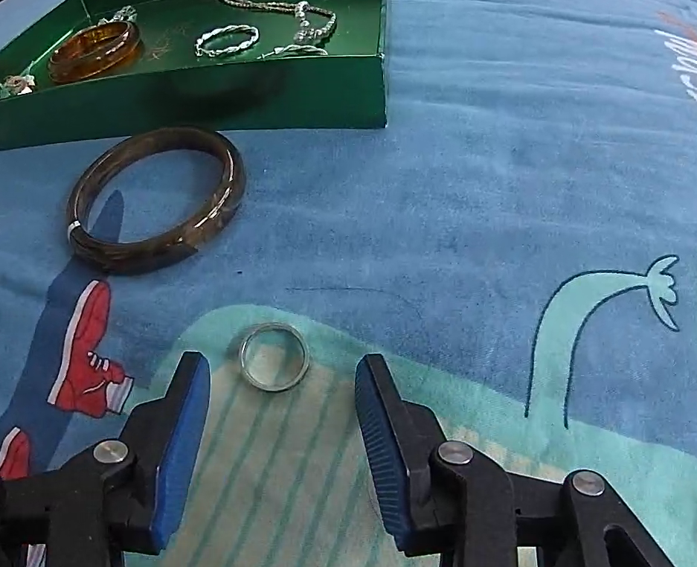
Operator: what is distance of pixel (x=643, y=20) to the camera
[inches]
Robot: Approximately 10.5 in.
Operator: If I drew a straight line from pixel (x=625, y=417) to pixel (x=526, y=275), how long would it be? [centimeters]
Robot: It comes to 5.6 cm.
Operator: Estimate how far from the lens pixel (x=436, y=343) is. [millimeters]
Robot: 131 mm or so.
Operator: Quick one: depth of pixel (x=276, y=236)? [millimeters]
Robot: Pixel (x=276, y=236) sits about 157 mm away.
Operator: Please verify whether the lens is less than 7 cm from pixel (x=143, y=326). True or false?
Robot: False
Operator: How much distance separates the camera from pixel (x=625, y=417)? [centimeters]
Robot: It's 11.1 cm away.
